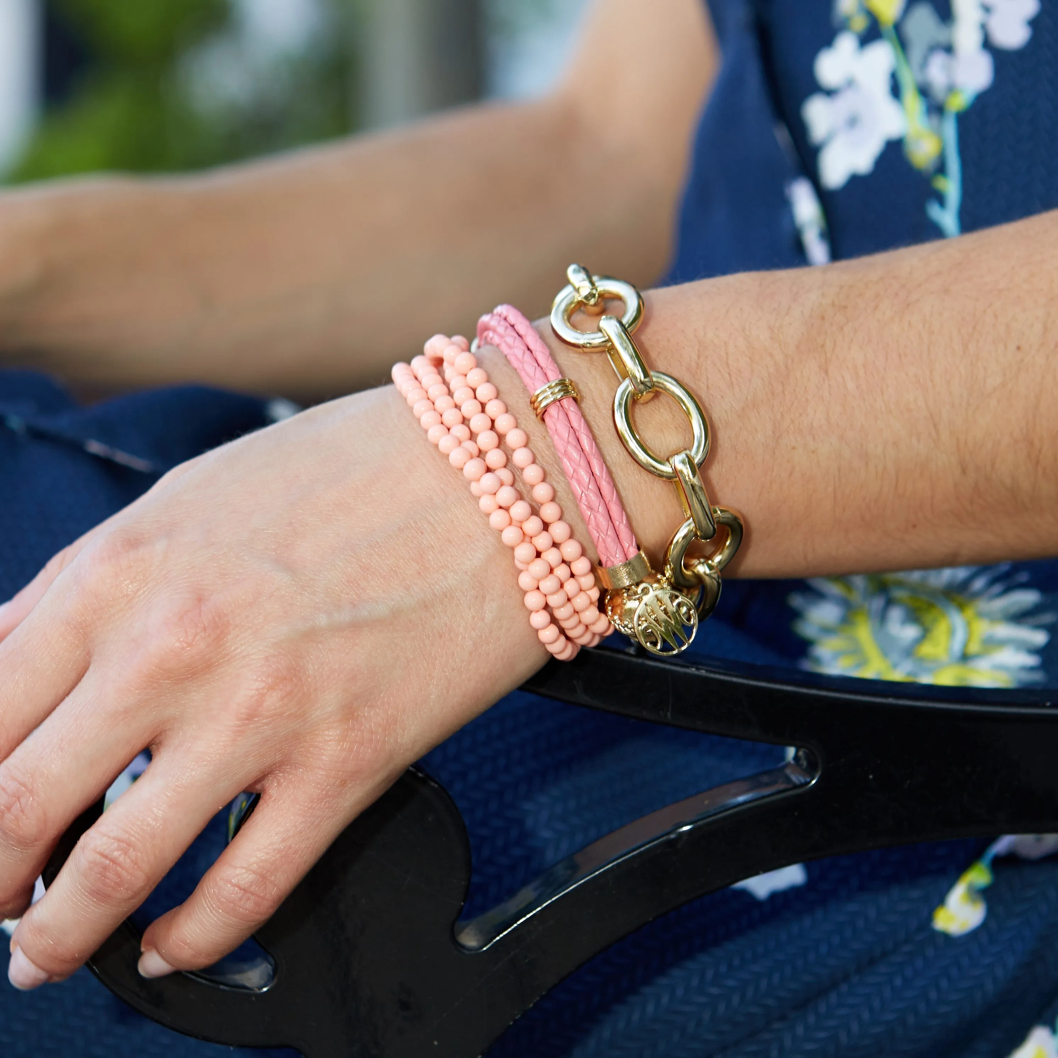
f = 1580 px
(1) Tell me the actual length of the pink beaded bracelet near column 497, row 493. Use millimetres.
Solution: 63 mm.
(2) How far is the gold monogram charm near column 654, row 615 from me, looking through this camera (millimetres)?
Solution: 289 mm.
(3) how far away is the pink beaded bracelet near column 497, row 493 from the camera in this shot
Use millimetres.
Solution: 288 mm.
